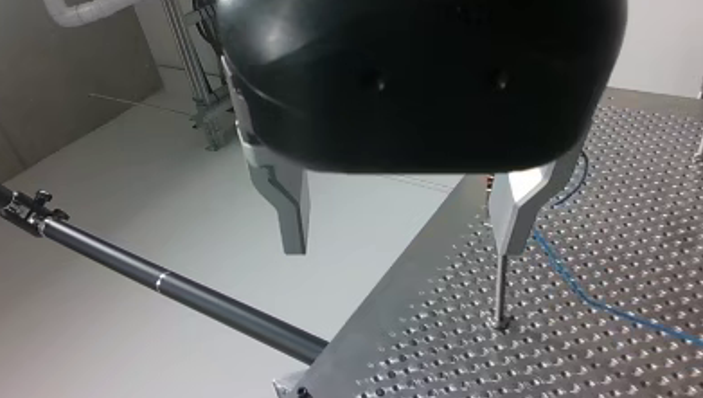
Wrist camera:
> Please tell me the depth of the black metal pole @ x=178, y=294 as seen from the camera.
0.65 metres.
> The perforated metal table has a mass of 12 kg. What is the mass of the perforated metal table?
The perforated metal table has a mass of 12 kg.
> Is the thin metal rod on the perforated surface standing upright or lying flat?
The thin metal rod is standing upright.
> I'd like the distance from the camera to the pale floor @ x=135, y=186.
2.10 metres.
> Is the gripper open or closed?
Open
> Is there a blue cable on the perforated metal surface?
Yes, a blue cable runs across the perforated metal surface.
